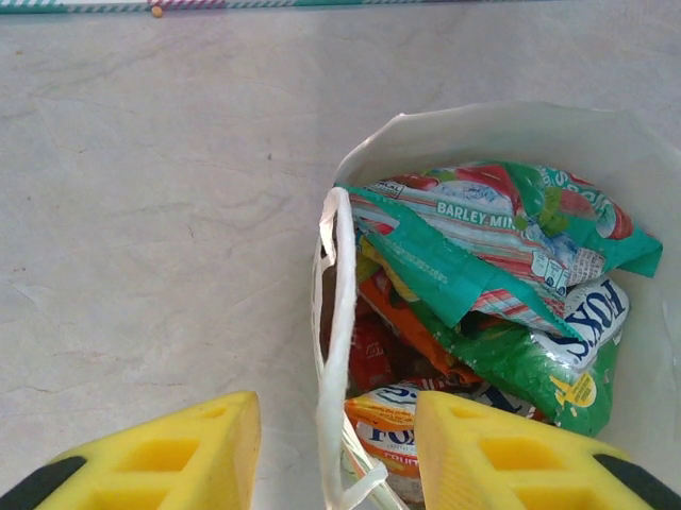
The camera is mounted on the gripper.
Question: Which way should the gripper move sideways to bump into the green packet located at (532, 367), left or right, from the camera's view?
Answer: right

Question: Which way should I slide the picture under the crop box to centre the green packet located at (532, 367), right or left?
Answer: left

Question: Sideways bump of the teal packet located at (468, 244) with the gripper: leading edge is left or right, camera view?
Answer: right

